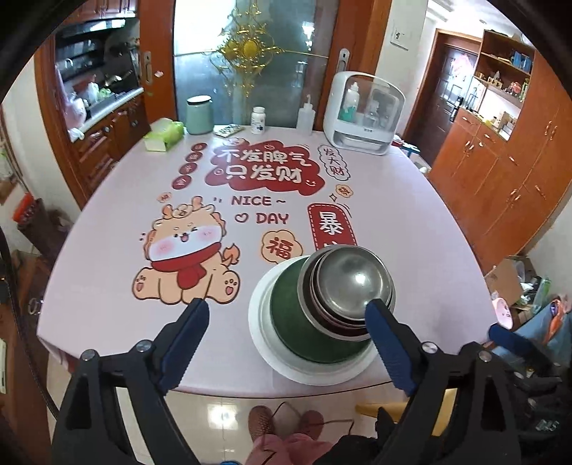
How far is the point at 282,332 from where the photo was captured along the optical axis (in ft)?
0.962

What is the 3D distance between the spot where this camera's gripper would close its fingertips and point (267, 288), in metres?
0.231

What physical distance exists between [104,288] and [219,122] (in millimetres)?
768

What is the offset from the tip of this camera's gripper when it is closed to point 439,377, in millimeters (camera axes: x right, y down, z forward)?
(55, 13, -78)

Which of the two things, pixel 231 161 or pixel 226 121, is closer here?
pixel 231 161

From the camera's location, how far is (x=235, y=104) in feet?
2.478

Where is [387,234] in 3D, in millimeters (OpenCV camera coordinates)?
(249, -19, 492)

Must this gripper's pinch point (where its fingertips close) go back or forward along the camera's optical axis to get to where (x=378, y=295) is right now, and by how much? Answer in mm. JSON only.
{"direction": "forward", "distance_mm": 150}

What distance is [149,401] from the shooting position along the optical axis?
0.145 ft

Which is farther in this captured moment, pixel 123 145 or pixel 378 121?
pixel 123 145

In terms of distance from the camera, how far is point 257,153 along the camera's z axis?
2.137 feet

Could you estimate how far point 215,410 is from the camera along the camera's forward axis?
752 mm

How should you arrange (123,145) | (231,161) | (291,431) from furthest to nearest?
(123,145) > (291,431) > (231,161)

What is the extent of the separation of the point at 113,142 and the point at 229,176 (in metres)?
1.542

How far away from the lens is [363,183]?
2.025ft

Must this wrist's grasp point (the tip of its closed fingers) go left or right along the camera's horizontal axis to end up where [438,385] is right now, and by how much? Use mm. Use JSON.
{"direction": "right", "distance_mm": 53}

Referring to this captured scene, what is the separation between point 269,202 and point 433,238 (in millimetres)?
456

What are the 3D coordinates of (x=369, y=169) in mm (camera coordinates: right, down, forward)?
(290, -251, 681)

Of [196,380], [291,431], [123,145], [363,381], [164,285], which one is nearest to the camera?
[196,380]

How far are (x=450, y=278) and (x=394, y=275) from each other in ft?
0.593

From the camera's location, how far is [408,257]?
455 mm

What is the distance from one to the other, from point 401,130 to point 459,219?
1911 millimetres

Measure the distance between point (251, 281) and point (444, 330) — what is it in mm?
411

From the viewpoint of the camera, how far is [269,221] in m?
0.472

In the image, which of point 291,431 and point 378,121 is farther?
point 291,431

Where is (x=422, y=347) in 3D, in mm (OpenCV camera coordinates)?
(56, 42, 69)

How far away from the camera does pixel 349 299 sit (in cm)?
27.5
